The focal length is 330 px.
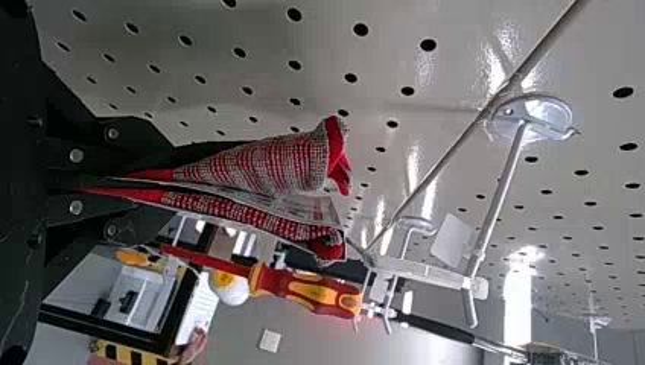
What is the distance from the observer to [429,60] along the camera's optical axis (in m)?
0.144

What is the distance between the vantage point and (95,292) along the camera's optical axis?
6.929 ft

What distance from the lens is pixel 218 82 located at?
193 mm

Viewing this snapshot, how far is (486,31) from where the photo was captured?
0.126 metres

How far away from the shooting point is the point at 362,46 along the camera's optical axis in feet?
0.480

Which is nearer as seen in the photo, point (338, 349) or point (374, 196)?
point (374, 196)

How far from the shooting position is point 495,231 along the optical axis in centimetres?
28.7

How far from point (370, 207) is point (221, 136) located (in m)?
0.149

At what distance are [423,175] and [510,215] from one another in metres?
0.081

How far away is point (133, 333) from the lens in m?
1.036

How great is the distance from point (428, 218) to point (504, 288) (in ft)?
0.778

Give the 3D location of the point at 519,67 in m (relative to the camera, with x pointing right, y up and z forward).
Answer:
(0.082, 0.048, 0.137)

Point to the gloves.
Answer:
(265,172)

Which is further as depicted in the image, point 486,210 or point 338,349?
point 338,349

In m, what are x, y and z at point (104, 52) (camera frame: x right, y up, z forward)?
(-0.129, 0.076, 0.193)

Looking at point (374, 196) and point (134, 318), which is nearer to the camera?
point (374, 196)

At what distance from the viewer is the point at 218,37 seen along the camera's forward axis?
161 millimetres

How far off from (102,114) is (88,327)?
1.098 m
